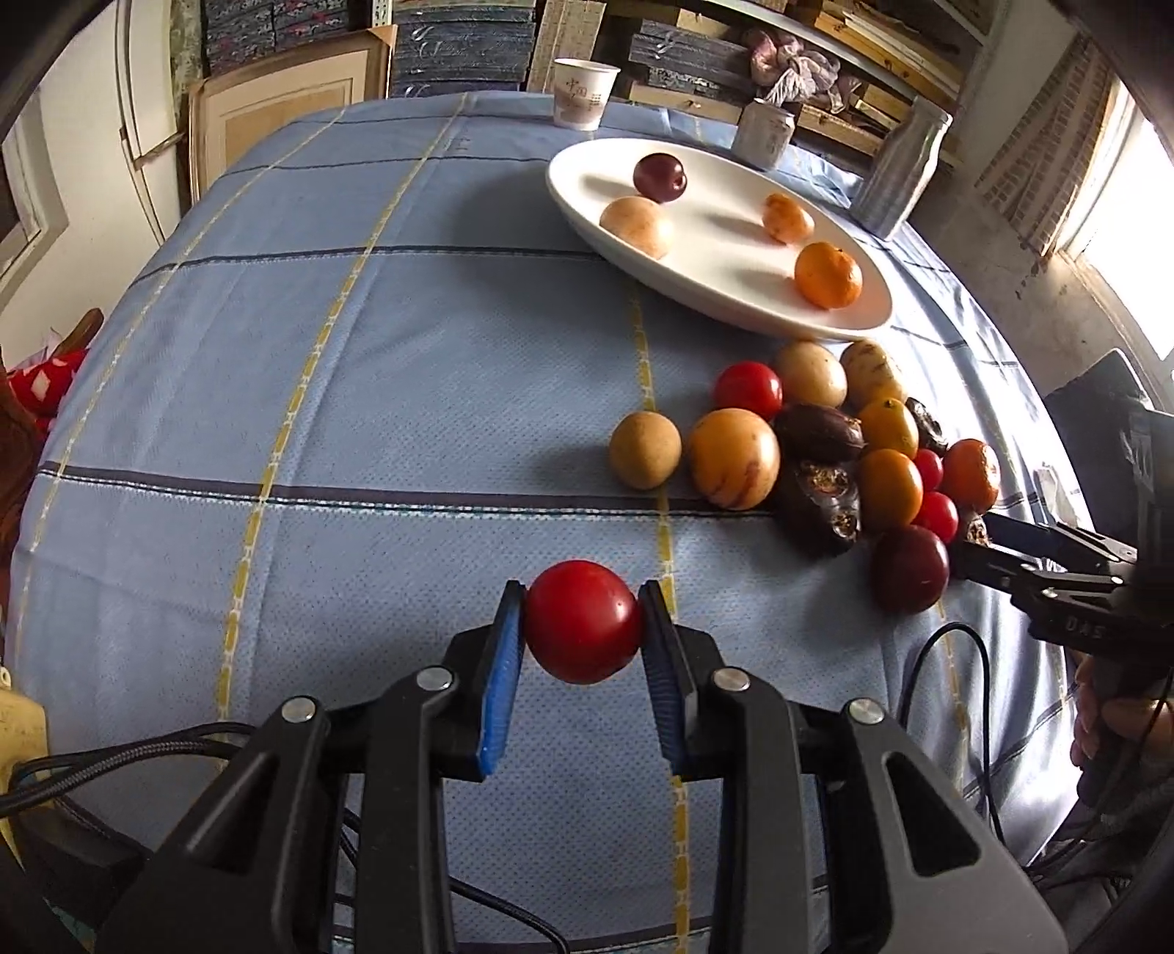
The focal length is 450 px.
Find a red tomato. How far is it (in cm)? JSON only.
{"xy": [582, 632], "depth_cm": 10.2}
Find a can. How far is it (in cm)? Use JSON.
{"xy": [765, 134], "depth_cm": 38.2}
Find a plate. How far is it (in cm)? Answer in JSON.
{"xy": [734, 250], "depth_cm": 27.2}
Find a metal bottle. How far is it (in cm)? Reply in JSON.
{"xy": [901, 177], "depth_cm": 33.6}
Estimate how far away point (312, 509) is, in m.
0.147
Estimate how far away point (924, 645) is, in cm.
15.9
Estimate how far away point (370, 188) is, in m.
0.263
